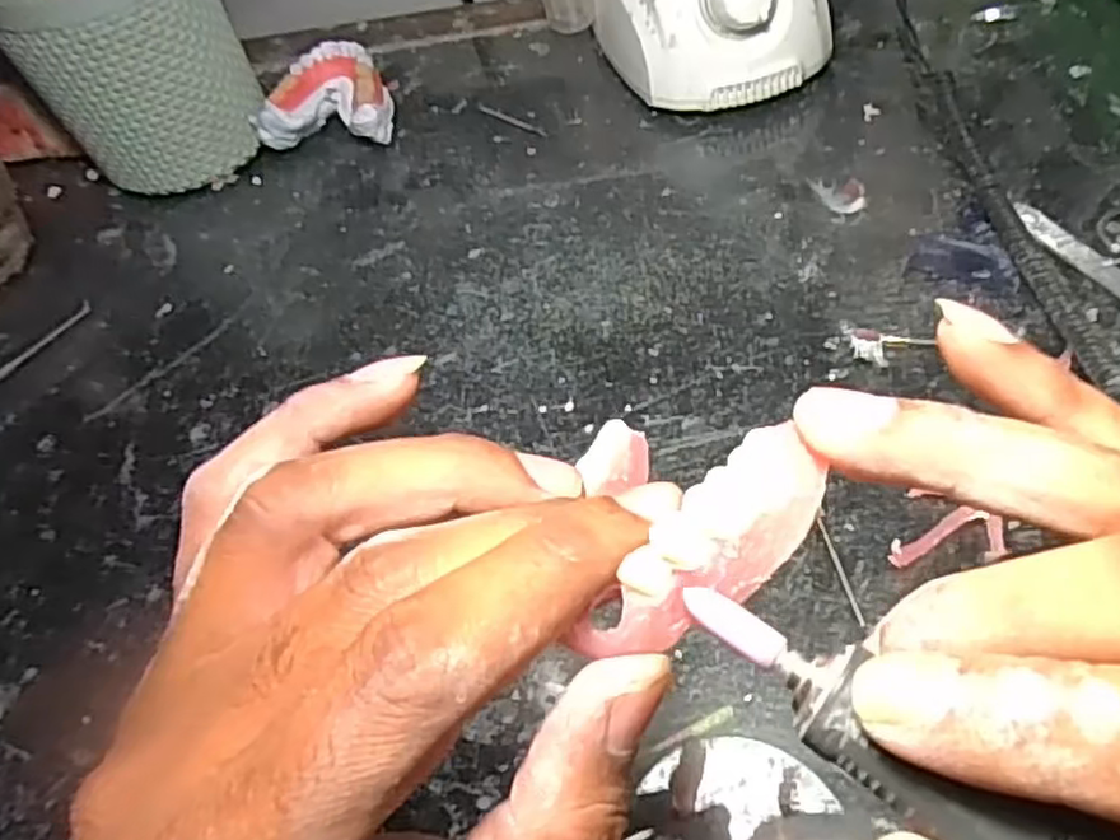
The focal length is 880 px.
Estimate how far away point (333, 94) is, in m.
0.437
